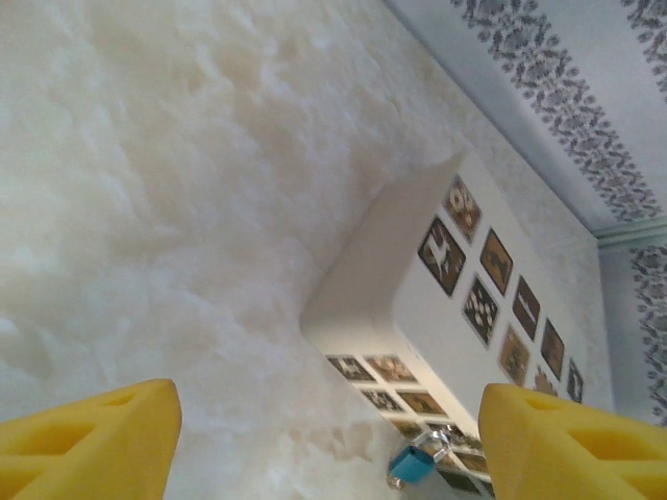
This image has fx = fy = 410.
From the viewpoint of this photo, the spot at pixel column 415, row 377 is 24.0 cm away.
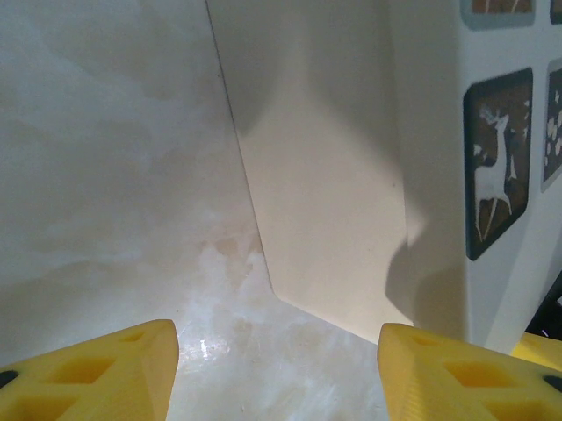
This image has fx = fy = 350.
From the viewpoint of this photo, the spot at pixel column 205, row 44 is 11.9 cm away.
